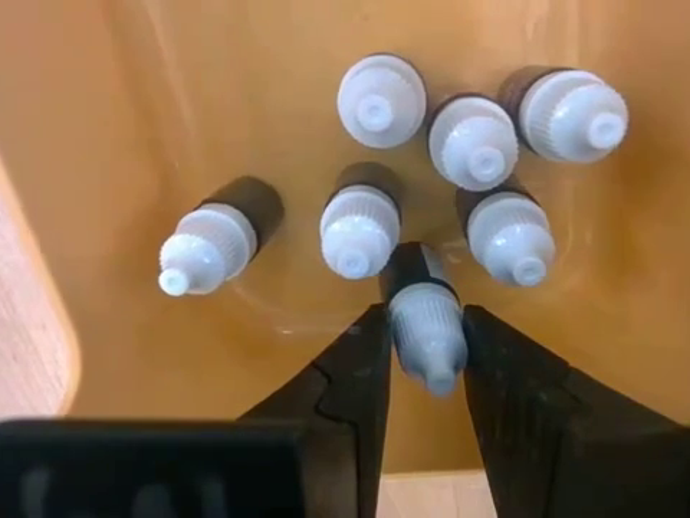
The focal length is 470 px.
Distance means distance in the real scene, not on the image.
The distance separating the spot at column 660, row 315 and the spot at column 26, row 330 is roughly 7.6 inches.
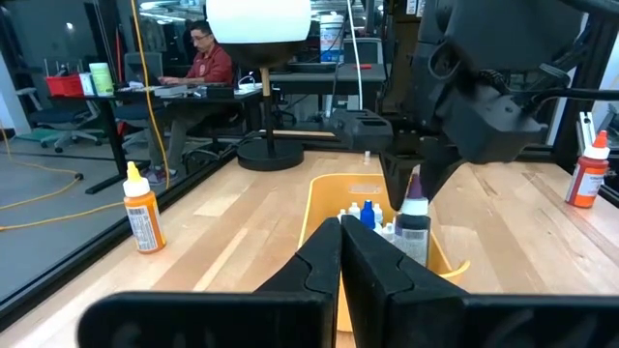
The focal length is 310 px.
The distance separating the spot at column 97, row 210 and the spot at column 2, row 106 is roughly 82.0 inches.
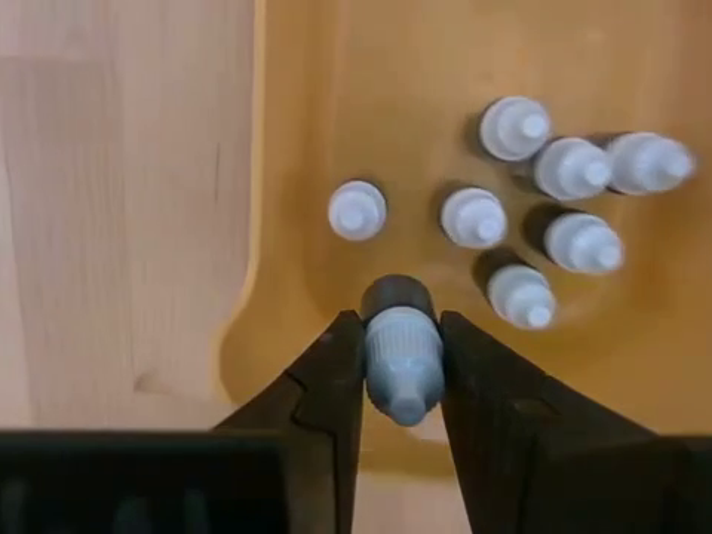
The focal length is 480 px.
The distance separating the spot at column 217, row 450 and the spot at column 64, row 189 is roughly 7.1 inches.
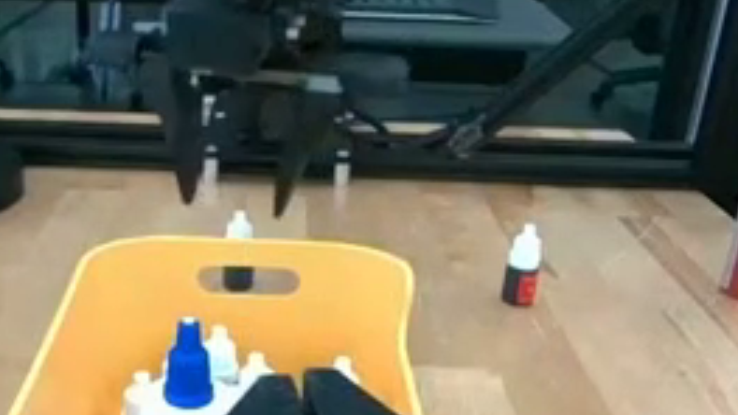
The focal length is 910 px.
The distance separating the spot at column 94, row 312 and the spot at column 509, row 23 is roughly 35.8 inches.
